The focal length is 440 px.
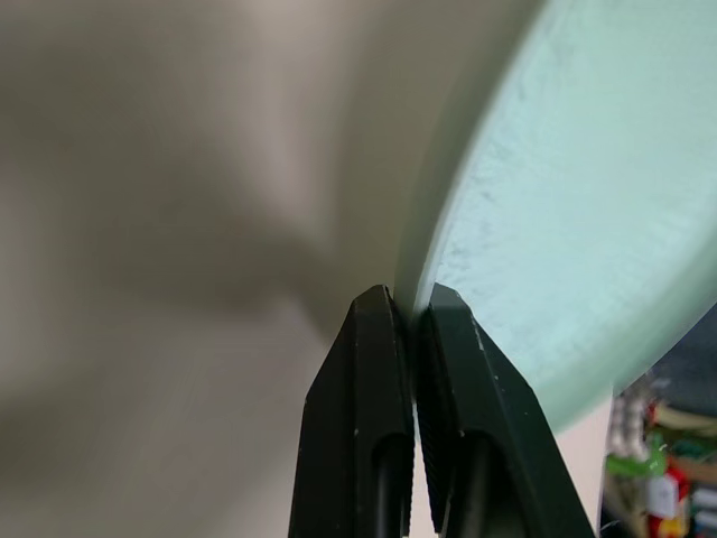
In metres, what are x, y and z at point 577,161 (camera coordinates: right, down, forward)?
(0.057, -0.027, 0.111)

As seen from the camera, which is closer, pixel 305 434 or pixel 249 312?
pixel 305 434

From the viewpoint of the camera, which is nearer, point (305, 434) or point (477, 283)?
point (305, 434)

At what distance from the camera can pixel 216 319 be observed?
90 mm

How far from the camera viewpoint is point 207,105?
0.09 metres

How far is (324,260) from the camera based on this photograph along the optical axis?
0.11 meters

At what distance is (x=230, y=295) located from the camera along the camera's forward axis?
92mm

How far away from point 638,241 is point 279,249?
5.05 inches

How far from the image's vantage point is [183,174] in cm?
8.5

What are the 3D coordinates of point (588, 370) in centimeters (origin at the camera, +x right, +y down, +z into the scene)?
(9.4, 4.1, 17.5)

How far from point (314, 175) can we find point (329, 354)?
49mm

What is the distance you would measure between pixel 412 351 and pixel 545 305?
0.08 m

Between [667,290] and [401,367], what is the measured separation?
0.544 ft

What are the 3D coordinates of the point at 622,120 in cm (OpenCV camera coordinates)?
(6.8, -3.7, 11.0)

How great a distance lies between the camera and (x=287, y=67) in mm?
98

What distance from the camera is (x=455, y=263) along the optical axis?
103mm

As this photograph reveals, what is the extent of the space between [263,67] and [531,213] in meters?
0.07

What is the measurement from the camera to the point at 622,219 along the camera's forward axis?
140mm

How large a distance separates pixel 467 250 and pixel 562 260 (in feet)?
0.15

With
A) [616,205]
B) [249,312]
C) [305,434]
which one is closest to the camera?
[305,434]

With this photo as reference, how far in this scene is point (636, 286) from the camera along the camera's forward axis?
170 millimetres

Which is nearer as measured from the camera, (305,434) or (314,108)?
(305,434)

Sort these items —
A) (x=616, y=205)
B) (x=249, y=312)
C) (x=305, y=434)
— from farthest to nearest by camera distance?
1. (x=616, y=205)
2. (x=249, y=312)
3. (x=305, y=434)
